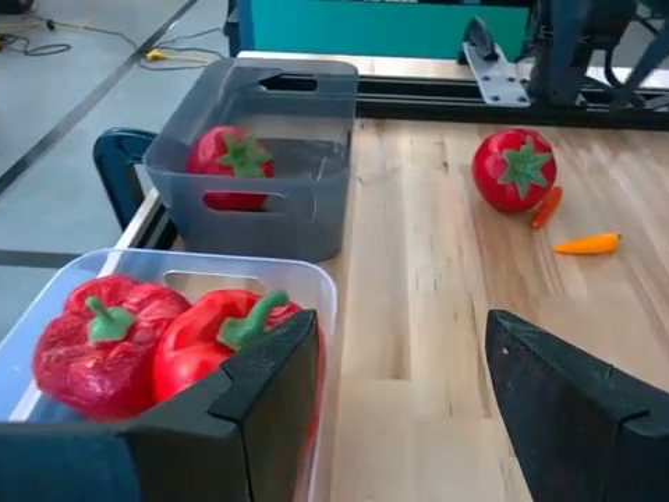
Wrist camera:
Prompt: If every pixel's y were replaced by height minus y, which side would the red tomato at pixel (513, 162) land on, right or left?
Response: Right.

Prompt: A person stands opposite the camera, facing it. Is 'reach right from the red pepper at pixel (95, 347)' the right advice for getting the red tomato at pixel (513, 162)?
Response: No.

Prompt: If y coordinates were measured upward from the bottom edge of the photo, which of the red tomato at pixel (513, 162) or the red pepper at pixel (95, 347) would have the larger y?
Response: The red tomato.

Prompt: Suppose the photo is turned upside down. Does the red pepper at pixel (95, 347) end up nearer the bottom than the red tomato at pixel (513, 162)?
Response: No.

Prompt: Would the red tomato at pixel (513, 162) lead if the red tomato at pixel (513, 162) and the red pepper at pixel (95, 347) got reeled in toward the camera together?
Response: No.

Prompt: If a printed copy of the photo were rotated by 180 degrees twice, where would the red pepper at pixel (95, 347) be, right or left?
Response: Left.

